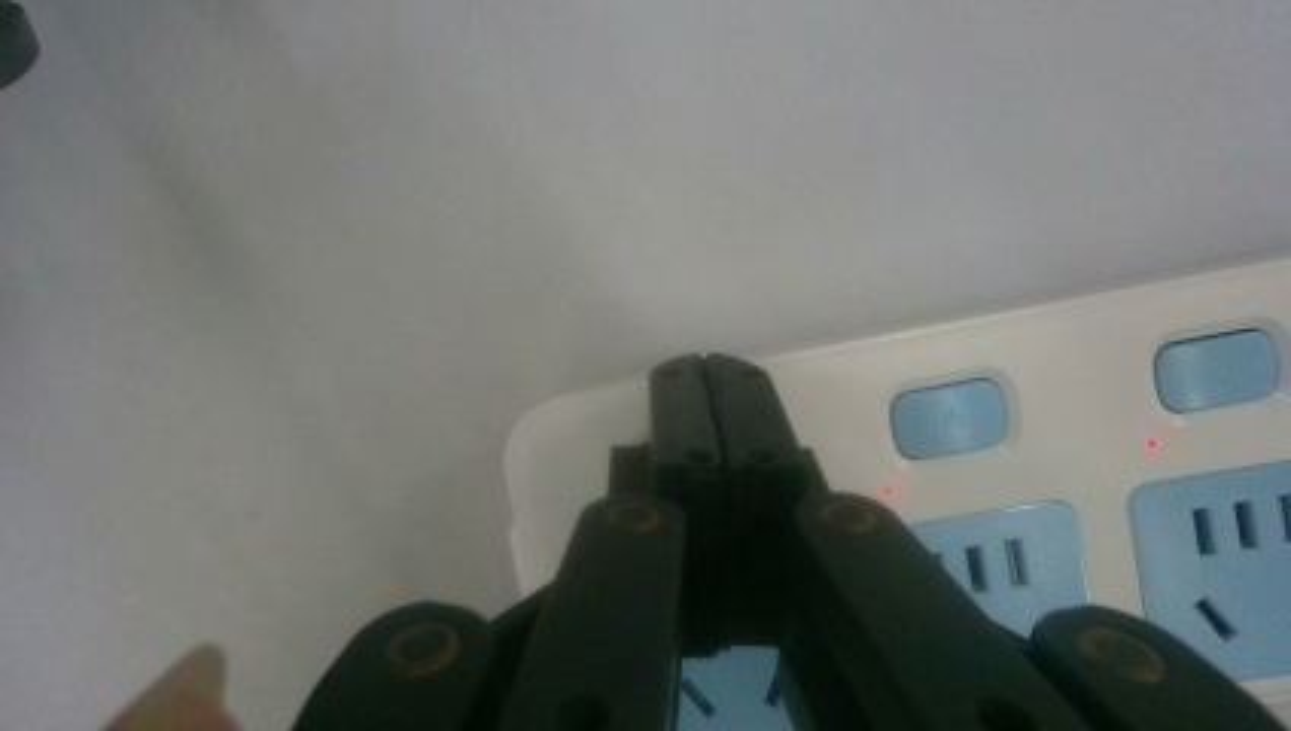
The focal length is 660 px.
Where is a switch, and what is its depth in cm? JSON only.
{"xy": [948, 418], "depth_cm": 10.6}
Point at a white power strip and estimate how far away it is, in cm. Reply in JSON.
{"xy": [1094, 443], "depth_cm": 10.5}
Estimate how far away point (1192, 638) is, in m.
0.11
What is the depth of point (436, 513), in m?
0.14
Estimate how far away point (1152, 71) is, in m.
0.13
